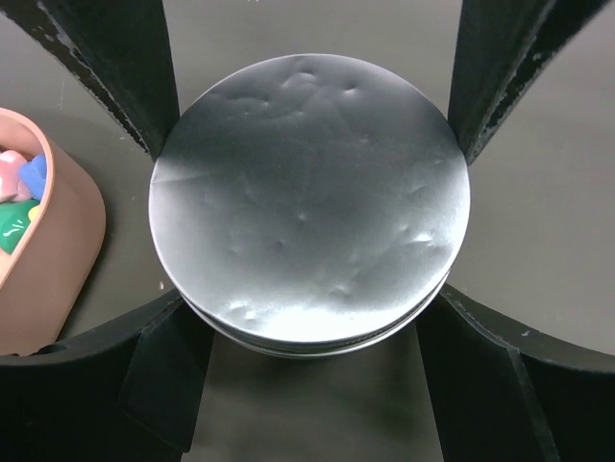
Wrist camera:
- the oval pink tray near <43, 274> left-right relation to gripper: left
- measured fingertip distance to the round silver lid near <310, 190> (cm): 6
